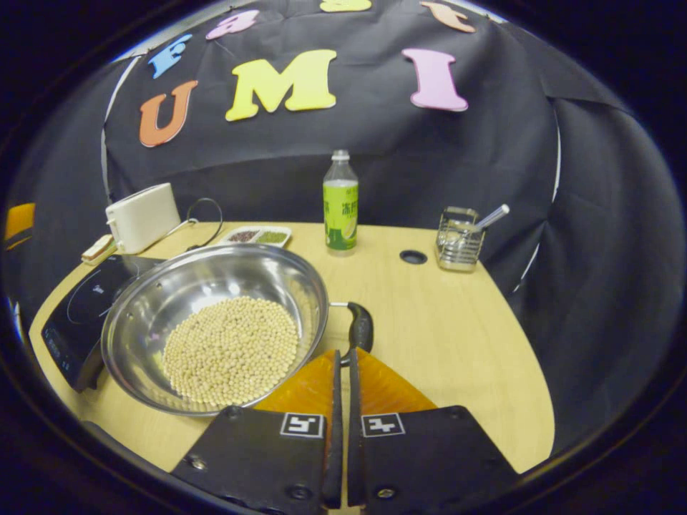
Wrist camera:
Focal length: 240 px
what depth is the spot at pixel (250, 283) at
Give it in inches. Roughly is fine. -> Somewhere near 12 inches.
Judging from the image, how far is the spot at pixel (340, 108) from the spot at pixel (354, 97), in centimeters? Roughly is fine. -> Straight line: 6 centimeters.
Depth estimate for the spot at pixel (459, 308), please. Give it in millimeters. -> Around 296 millimeters.
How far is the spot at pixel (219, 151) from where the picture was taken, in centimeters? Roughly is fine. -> Roughly 60 centimeters from the viewpoint.
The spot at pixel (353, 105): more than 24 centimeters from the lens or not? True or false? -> true
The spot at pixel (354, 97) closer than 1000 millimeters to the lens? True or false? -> true
